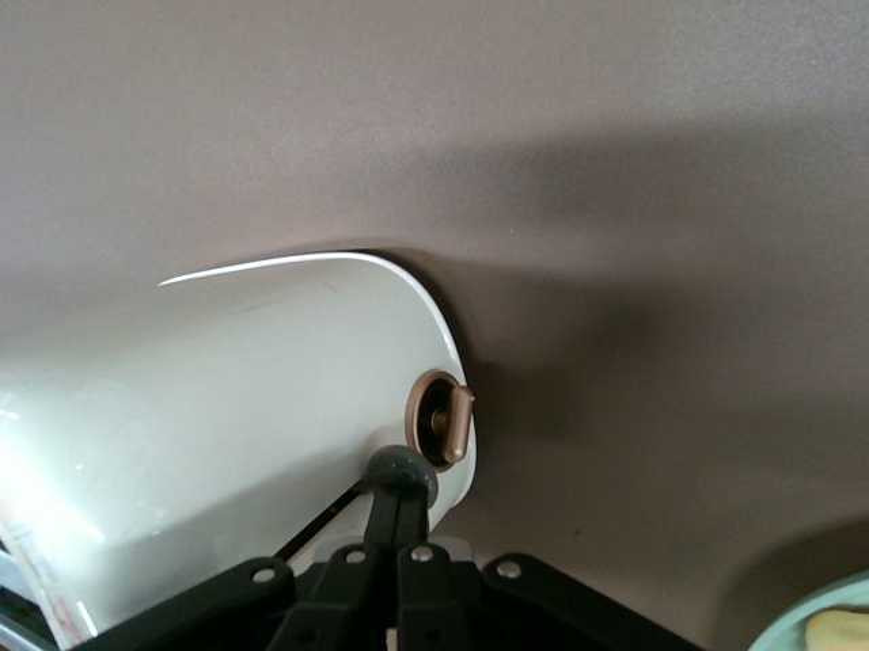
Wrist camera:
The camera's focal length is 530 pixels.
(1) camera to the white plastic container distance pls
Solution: 12.8 cm
